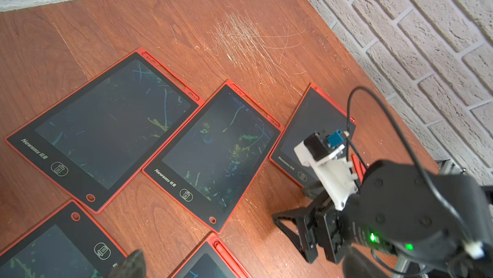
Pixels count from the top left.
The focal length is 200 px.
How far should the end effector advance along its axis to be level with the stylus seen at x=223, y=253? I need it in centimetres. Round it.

13cm.

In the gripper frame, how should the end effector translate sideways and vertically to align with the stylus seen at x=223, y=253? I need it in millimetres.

Left 33mm, then down 180mm.

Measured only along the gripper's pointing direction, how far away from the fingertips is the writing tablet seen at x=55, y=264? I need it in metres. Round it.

0.08m.

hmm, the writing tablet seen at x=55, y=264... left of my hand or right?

Left.

